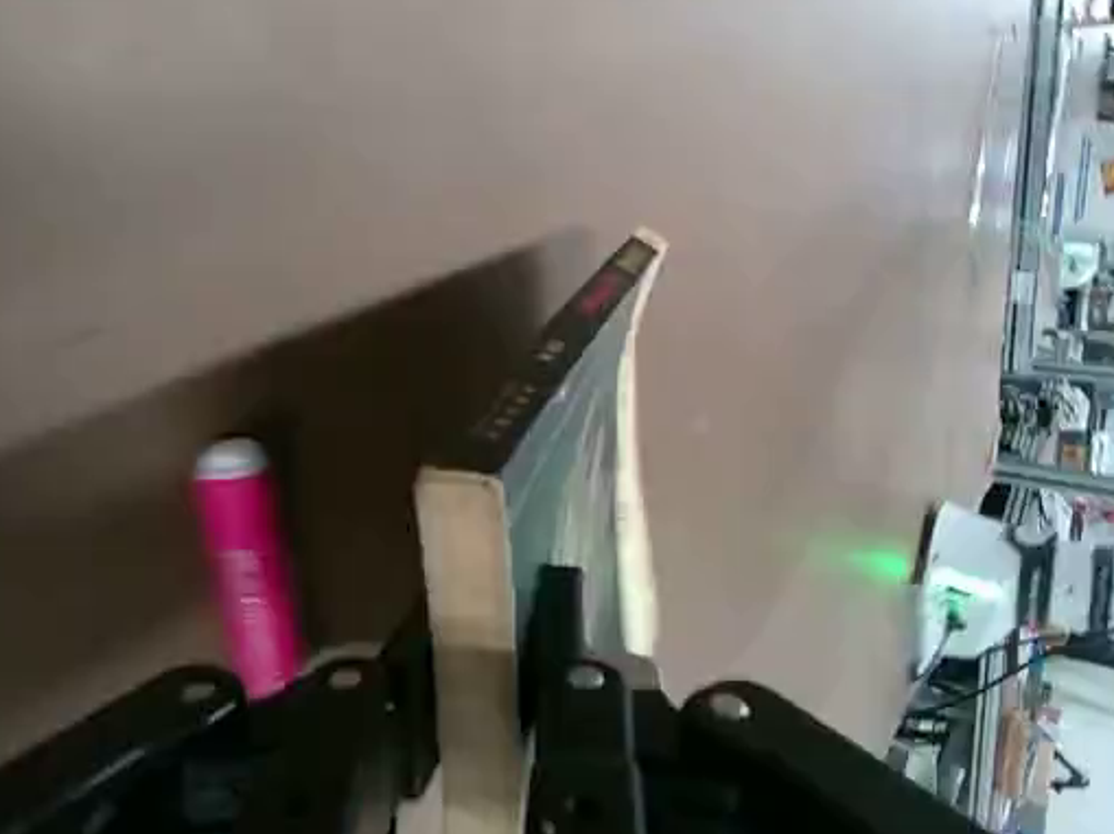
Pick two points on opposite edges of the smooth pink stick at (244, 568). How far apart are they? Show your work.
Actual size ≈ 1.8 cm
Edge pixels: (212, 575), (287, 559)
Size in pixels = sqrt((287 - 212)^2 + (575 - 559)^2) = 77 px
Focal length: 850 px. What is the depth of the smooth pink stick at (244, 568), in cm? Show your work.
Distance = focal length * actual size / size in pixels = 850 * 1.8 / 77 = 19.9 cm
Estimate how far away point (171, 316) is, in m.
0.195
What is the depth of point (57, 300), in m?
0.174
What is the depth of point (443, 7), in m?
0.261
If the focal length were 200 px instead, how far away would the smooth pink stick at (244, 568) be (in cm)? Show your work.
Distance = focal length * actual size / size in pixels = 200 * 1.8 / 77 = 4.7 cm
